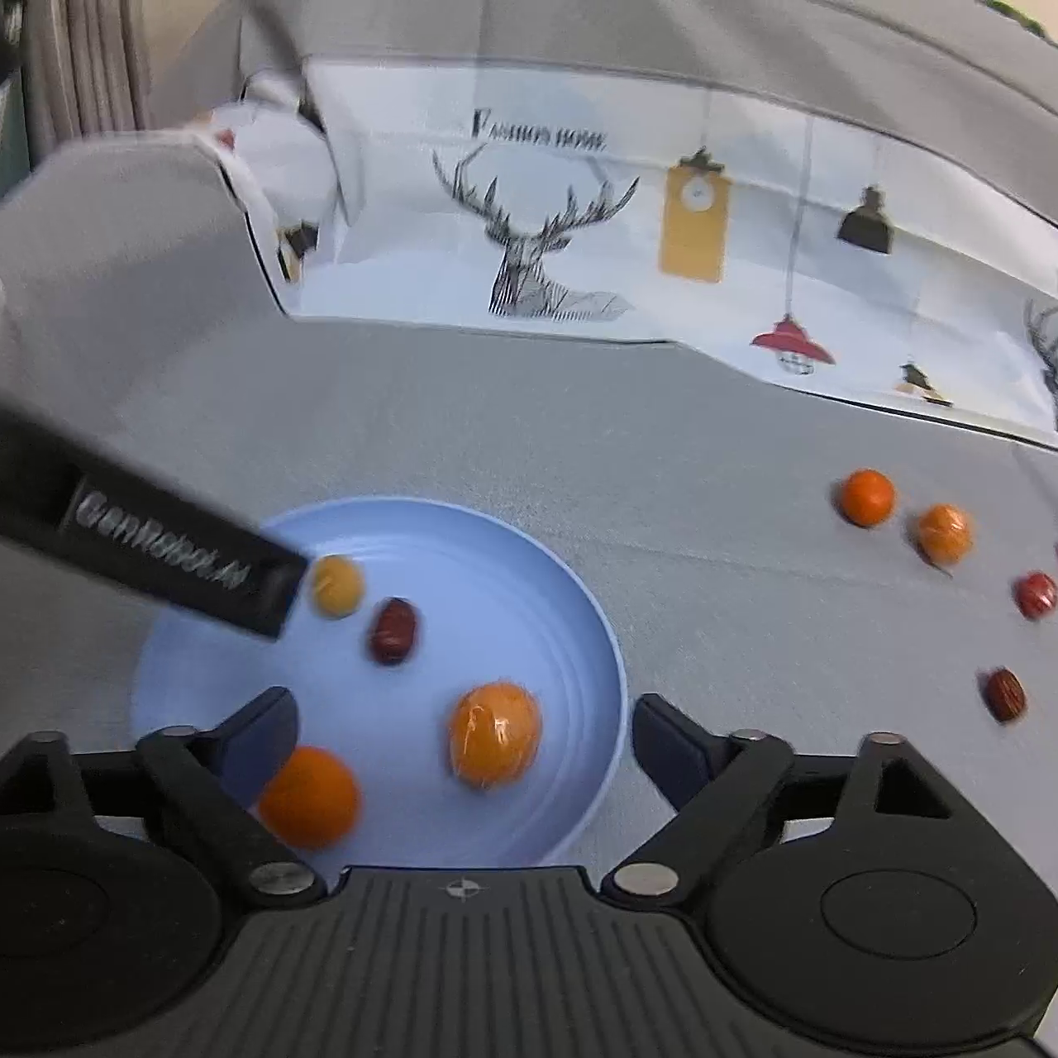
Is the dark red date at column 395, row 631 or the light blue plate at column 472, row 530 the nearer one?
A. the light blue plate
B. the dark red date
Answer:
B.
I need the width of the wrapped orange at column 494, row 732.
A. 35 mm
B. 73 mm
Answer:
A.
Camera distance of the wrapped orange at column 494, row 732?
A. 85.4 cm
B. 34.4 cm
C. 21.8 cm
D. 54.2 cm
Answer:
C.
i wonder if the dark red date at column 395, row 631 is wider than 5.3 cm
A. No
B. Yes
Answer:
A.
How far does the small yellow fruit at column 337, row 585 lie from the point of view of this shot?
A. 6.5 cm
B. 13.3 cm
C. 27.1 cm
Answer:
C.
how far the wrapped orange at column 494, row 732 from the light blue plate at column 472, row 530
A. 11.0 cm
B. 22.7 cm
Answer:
A.
